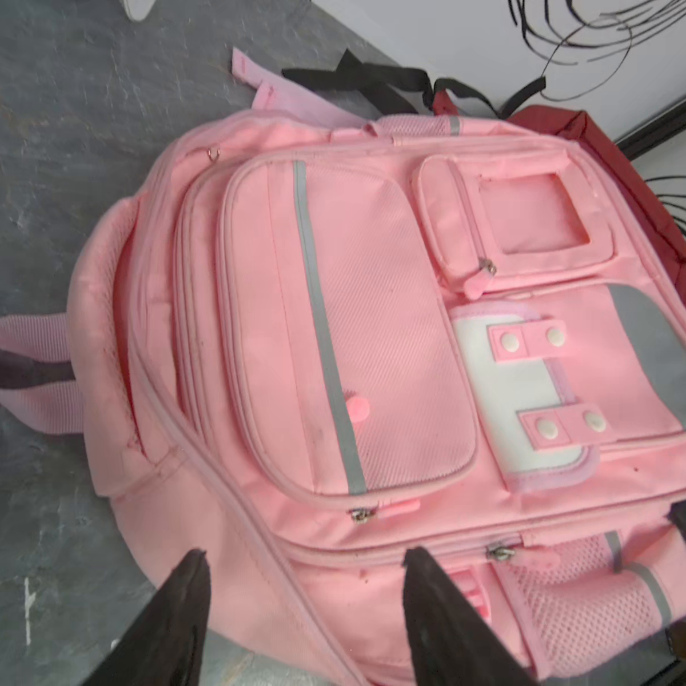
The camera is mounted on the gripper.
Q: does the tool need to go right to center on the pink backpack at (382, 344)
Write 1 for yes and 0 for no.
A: 1
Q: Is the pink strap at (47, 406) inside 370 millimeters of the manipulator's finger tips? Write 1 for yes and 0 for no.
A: 1
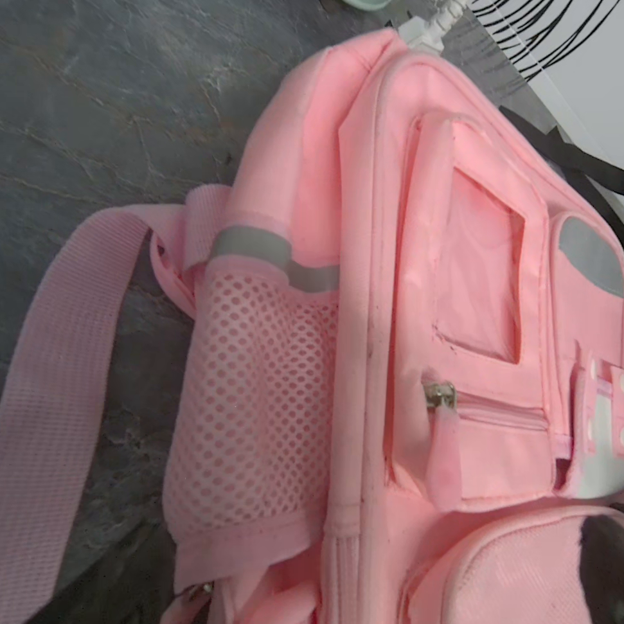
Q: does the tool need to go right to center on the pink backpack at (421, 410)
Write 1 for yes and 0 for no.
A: 1
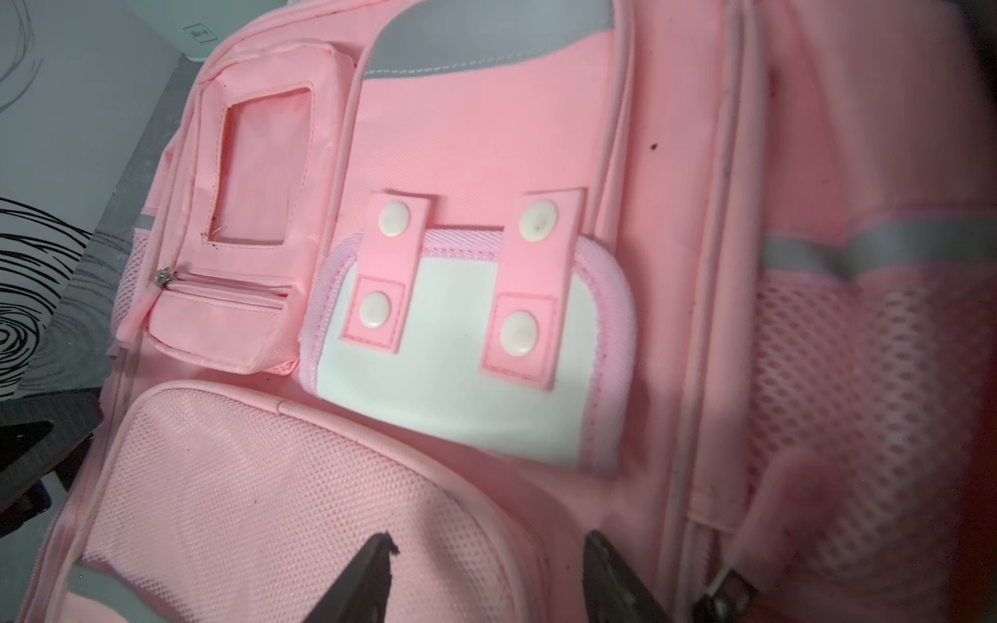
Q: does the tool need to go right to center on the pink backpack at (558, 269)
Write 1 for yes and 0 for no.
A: 1
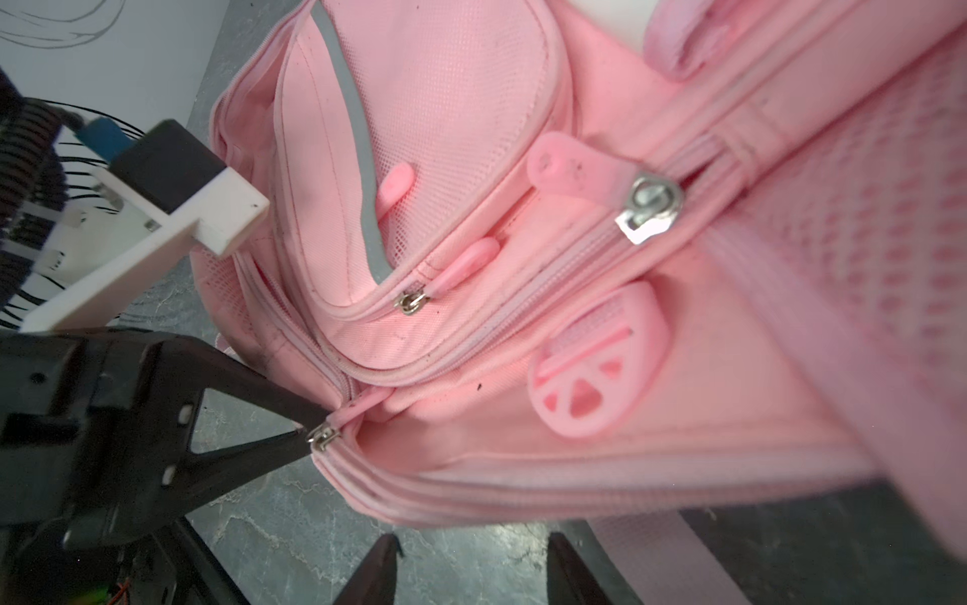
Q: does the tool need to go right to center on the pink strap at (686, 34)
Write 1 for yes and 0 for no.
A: 1
